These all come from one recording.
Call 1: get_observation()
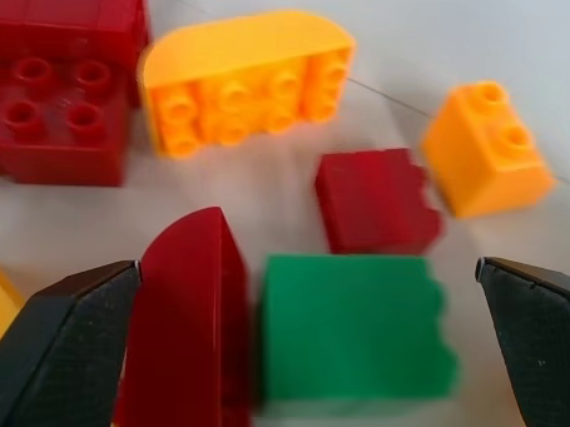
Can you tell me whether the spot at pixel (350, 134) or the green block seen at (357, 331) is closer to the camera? The green block seen at (357, 331)
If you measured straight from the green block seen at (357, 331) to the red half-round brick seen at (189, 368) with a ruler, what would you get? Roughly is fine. 3 centimetres
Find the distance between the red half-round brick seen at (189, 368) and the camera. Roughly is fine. 9 centimetres
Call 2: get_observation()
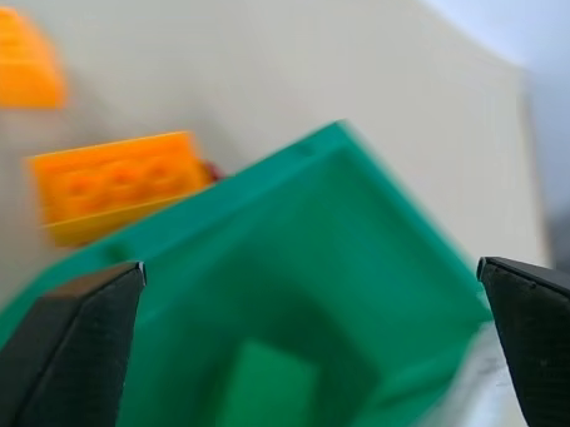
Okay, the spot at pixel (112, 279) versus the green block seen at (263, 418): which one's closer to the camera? The spot at pixel (112, 279)
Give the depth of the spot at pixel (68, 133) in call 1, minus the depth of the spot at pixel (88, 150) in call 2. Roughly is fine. -8 centimetres
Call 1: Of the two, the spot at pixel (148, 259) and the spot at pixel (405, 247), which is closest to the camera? The spot at pixel (148, 259)
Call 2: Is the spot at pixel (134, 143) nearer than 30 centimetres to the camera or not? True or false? True
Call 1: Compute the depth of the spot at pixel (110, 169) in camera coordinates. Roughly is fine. 13 centimetres
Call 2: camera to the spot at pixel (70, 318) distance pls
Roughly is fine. 7 centimetres
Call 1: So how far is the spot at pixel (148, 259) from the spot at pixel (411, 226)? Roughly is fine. 6 centimetres
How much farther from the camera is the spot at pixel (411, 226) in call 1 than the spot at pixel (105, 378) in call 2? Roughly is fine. 5 centimetres
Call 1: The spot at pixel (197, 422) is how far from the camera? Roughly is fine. 9 centimetres
